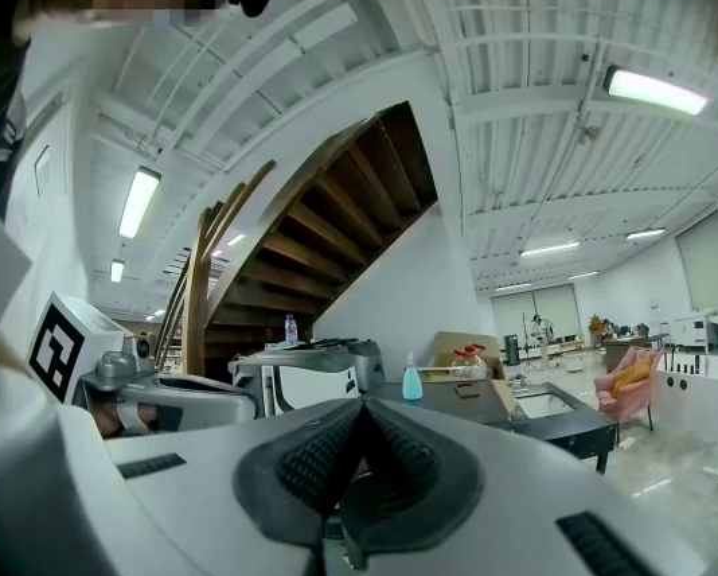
Which one's nearer, the surface at (287,160) or the surface at (350,339)?
The surface at (287,160), by the look of it.

How far does the surface at (447,198) lie from the point of view of this shot?
1.93m.

What margin of depth does the surface at (443,300) have over the surface at (456,167)?
It's 0.53m deeper.

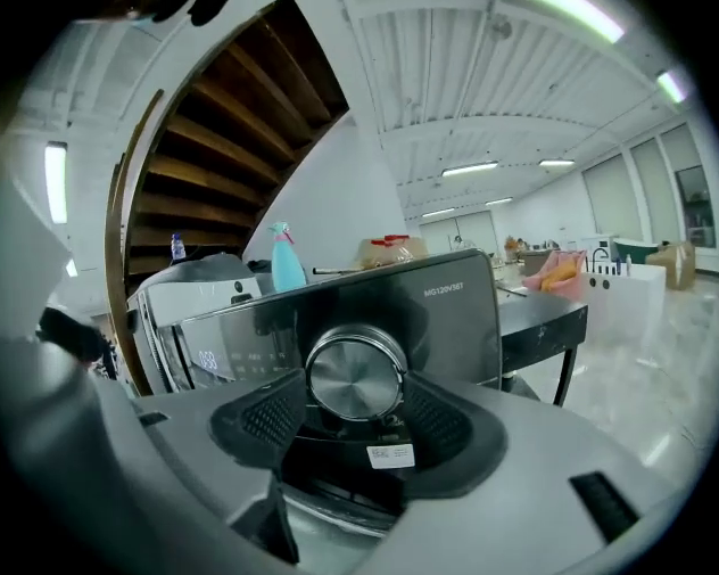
Which one's nearer, the surface at (327,207) or the surface at (443,146)?
The surface at (327,207), by the look of it.

How far does the surface at (389,278) lie from the point of view of this shot?
0.11m.

